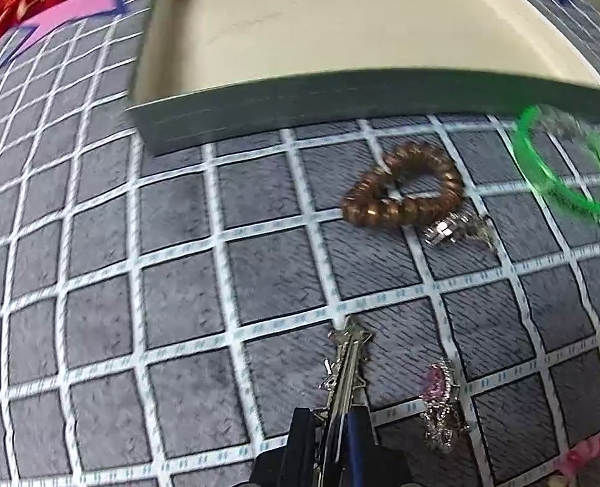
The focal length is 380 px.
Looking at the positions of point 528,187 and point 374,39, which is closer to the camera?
point 528,187

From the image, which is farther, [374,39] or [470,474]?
[374,39]

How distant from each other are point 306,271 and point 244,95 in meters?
0.09

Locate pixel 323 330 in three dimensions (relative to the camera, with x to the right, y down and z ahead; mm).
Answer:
(9, 32, 140)

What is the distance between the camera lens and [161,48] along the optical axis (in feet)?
0.72

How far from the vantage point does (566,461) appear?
0.11 metres

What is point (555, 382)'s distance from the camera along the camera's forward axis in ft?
0.41

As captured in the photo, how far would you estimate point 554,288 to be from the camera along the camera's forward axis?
14.6 centimetres

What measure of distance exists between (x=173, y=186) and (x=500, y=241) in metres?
0.15

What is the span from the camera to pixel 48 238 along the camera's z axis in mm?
167

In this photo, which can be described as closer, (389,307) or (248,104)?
(389,307)

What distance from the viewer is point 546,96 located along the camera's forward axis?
0.596ft

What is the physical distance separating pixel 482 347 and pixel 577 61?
0.24 m

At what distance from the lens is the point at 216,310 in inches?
5.71

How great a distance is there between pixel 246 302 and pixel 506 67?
0.23 meters

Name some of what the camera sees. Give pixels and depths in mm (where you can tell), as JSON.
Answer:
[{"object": "silver star-tipped hair clip", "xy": [344, 374], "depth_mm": 129}, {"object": "open cream-lined tray", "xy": [365, 82], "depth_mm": 169}, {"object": "brown spiral hair tie", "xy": [402, 185]}, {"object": "green bangle", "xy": [570, 163]}, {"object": "small silver clip", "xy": [455, 228], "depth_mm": 147}]

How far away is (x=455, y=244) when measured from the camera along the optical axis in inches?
6.20

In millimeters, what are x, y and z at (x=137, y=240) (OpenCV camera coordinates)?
(-73, -4, 162)
